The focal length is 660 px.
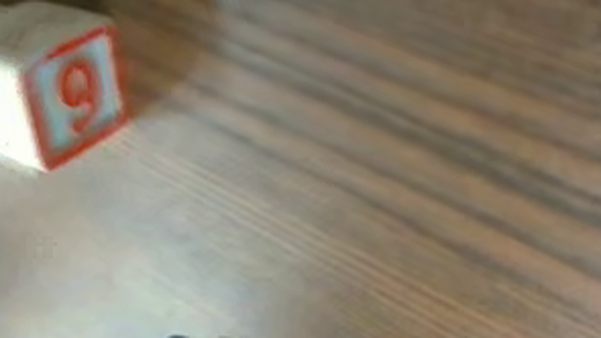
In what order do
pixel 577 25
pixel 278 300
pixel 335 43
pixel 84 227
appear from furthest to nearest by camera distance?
pixel 84 227
pixel 278 300
pixel 335 43
pixel 577 25

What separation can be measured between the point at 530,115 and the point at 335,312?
2.84 inches

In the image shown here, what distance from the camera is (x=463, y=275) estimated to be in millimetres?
135

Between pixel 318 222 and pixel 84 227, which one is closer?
pixel 318 222

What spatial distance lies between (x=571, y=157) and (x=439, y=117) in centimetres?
2.2

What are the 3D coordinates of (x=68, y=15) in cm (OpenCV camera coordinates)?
(-5.7, -3.8, 15.4)

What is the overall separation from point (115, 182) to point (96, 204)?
1.7cm

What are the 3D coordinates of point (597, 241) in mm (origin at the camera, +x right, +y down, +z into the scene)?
(48, 12, 117)

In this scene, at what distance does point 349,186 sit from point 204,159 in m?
0.04

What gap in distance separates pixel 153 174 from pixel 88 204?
40mm

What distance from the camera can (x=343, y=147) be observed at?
0.14 metres

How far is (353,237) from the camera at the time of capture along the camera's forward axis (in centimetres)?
14.7

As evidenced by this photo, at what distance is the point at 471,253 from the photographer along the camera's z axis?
0.13m

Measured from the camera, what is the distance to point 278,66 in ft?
0.44

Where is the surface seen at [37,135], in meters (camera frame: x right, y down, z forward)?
(-0.059, -0.007, 0.142)

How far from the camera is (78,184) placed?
0.656ft

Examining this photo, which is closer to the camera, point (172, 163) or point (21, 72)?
point (21, 72)

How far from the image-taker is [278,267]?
0.543 ft

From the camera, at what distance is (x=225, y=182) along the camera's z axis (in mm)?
160

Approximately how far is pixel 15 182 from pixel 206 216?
0.09m

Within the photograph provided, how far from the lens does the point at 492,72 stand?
0.365ft

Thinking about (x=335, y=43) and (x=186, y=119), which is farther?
(x=186, y=119)

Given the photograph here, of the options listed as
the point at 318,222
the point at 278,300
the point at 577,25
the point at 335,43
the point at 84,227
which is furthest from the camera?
the point at 84,227
